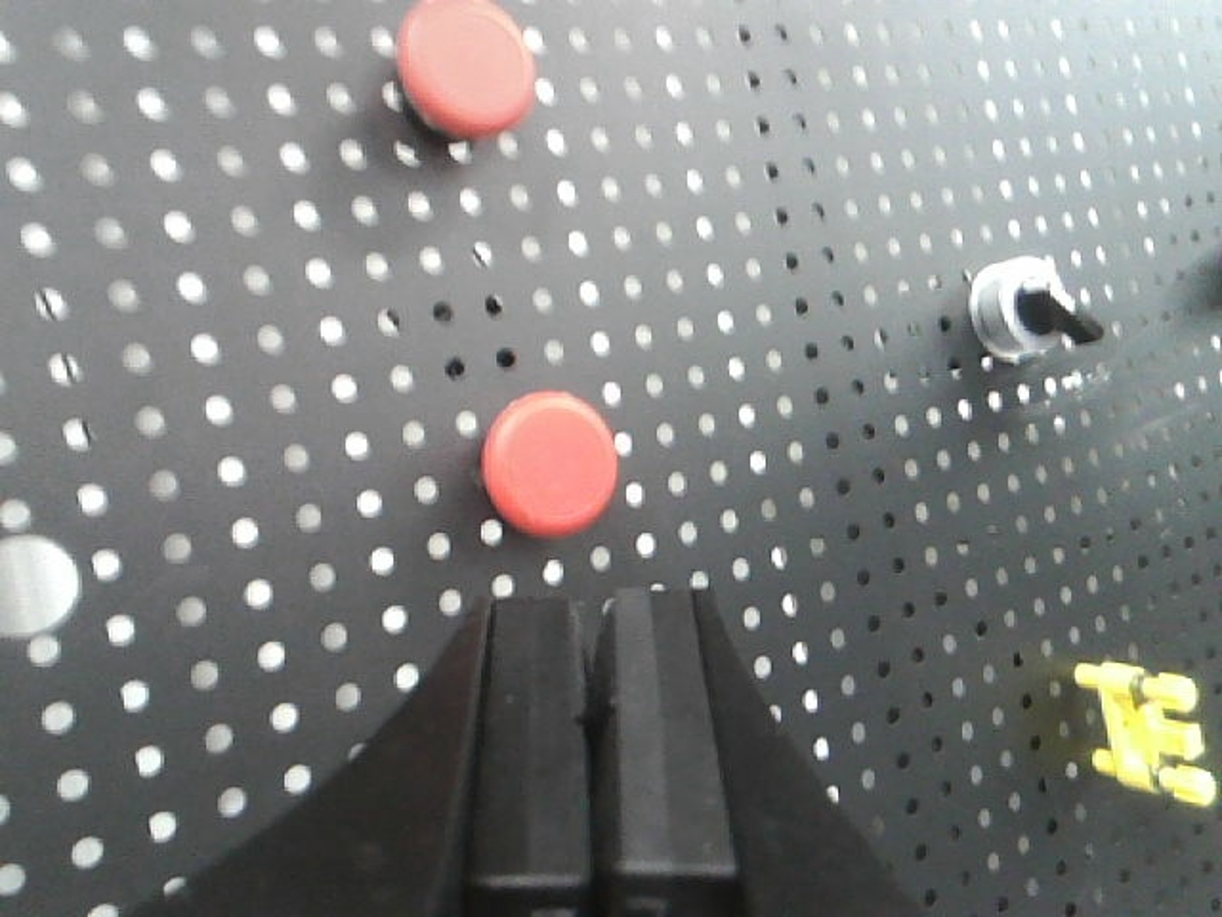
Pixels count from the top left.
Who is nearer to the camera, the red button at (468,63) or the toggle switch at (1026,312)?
red button
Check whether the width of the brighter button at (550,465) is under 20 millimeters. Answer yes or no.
no
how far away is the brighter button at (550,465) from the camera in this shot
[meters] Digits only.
0.250
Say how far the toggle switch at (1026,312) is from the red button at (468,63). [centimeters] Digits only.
21.2
